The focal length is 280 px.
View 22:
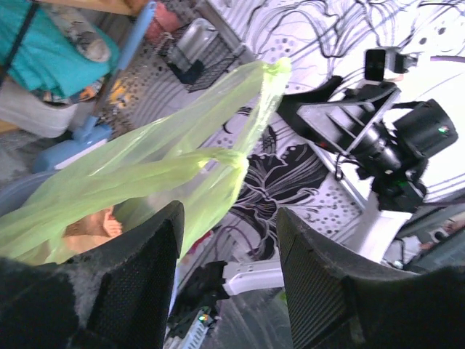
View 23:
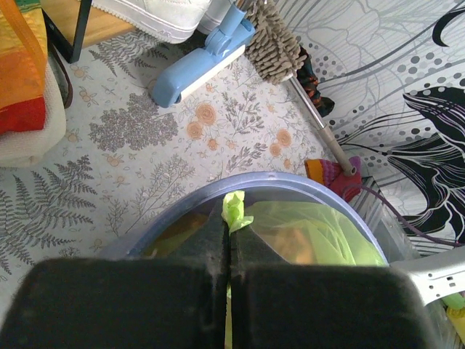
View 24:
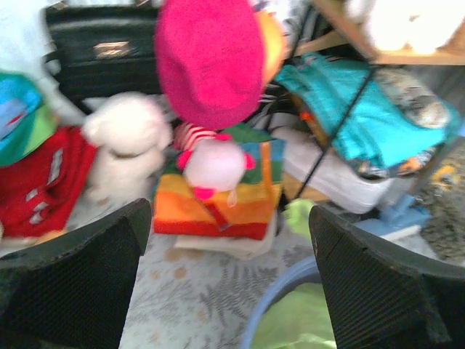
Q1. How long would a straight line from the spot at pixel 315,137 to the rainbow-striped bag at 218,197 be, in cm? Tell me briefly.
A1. Just about 21.9 cm.

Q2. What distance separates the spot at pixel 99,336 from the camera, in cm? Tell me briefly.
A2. I'd estimate 9.7 cm.

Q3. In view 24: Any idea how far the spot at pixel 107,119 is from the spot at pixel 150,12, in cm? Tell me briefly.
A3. It's about 18.0 cm.

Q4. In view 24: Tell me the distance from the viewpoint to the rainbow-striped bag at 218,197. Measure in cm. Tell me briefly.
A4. Its depth is about 56.8 cm.

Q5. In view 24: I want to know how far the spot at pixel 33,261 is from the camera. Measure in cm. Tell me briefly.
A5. Maybe 6.8 cm.

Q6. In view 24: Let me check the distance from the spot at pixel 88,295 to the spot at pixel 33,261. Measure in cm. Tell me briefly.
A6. Roughly 2.7 cm in a straight line.

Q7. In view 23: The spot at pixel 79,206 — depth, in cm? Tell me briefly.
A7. I'd estimate 35.7 cm.

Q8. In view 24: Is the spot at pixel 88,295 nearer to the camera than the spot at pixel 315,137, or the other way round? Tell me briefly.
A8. The closer one is the spot at pixel 88,295.

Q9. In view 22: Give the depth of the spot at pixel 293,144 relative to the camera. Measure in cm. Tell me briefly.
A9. Somewhere near 83.7 cm.

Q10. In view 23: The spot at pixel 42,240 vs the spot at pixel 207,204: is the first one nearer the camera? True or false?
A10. False.

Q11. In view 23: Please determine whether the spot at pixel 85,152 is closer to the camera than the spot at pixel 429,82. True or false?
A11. True.

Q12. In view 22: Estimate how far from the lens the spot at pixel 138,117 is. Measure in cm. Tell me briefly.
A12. Roughly 99.3 cm from the viewpoint.

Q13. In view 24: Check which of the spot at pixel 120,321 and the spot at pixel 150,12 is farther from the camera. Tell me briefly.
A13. Looks like the spot at pixel 150,12.

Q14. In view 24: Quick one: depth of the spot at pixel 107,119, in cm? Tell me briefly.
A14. Maybe 46.0 cm.

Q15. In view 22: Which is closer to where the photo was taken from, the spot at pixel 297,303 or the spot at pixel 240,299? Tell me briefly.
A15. Should be the spot at pixel 297,303.

